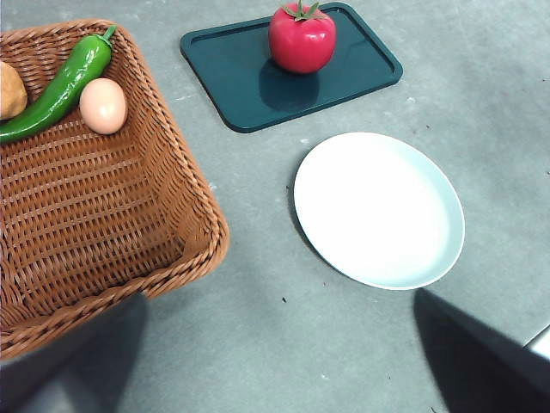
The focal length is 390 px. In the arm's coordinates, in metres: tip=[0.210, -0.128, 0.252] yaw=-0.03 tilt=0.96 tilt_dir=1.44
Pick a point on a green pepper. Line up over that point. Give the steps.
Green pepper: at (87, 62)
Going straight down, the gripper lands at: (242, 404)
Offset right in the picture ~ -0.169 m
Offset up in the picture ~ 0.283 m
Picture right, in the arm's axes = (cos(yaw), sin(yaw)) = (cos(-0.03), sin(-0.03)) = (1.000, -0.030)
Picture up, in the arm's axes = (-sin(yaw), cos(yaw)) = (0.030, 1.000)
Move = offset right * picture right + offset up * picture up = -0.169 * (1.000, -0.030) + 0.283 * (0.030, 1.000) = (-0.161, 0.288) m
Target = tip + move = (0.210, -0.128) + (-0.161, 0.288) = (0.049, 0.160) m
Distance to move = sqrt((-0.161)**2 + 0.288**2) = 0.330 m
Already lined up (within 0.02 m)? 0.330 >= 0.02, so no
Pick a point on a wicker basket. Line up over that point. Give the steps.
Wicker basket: at (112, 217)
Going straight down, the gripper lands at: (242, 404)
Offset right in the picture ~ -0.129 m
Offset up in the picture ~ 0.150 m
Picture right, in the arm's axes = (cos(yaw), sin(yaw)) = (cos(-0.03), sin(-0.03)) = (1.000, -0.030)
Picture up, in the arm's axes = (-sin(yaw), cos(yaw)) = (0.030, 1.000)
Move = offset right * picture right + offset up * picture up = -0.129 * (1.000, -0.030) + 0.150 * (0.030, 1.000) = (-0.124, 0.154) m
Target = tip + move = (0.210, -0.128) + (-0.124, 0.154) = (0.086, 0.026) m
Distance to move = sqrt((-0.124)**2 + 0.154**2) = 0.198 m
Already lined up (within 0.02 m)? 0.198 >= 0.02, so no
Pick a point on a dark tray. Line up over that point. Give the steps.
Dark tray: at (256, 95)
Going straight down, the gripper lands at: (242, 404)
Offset right in the picture ~ -0.002 m
Offset up in the picture ~ 0.332 m
Picture right, in the arm's axes = (cos(yaw), sin(yaw)) = (cos(-0.03), sin(-0.03)) = (1.000, -0.030)
Picture up, in the arm's axes = (-sin(yaw), cos(yaw)) = (0.030, 1.000)
Move = offset right * picture right + offset up * picture up = -0.002 * (1.000, -0.030) + 0.332 * (0.030, 1.000) = (0.008, 0.332) m
Target = tip + move = (0.210, -0.128) + (0.008, 0.332) = (0.218, 0.204) m
Distance to move = sqrt(0.008**2 + 0.332**2) = 0.332 m
Already lined up (within 0.02 m)? 0.332 >= 0.02, so no
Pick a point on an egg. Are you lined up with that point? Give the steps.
Egg: at (104, 107)
Going straight down, the gripper lands at: (242, 404)
Offset right in the picture ~ -0.146 m
Offset up in the picture ~ 0.240 m
Picture right, in the arm's axes = (cos(yaw), sin(yaw)) = (cos(-0.03), sin(-0.03)) = (1.000, -0.030)
Picture up, in the arm's axes = (-sin(yaw), cos(yaw)) = (0.030, 1.000)
Move = offset right * picture right + offset up * picture up = -0.146 * (1.000, -0.030) + 0.240 * (0.030, 1.000) = (-0.139, 0.244) m
Target = tip + move = (0.210, -0.128) + (-0.139, 0.244) = (0.071, 0.116) m
Distance to move = sqrt((-0.139)**2 + 0.244**2) = 0.281 m
Lined up (within 0.02 m)? 0.281 >= 0.02, so no
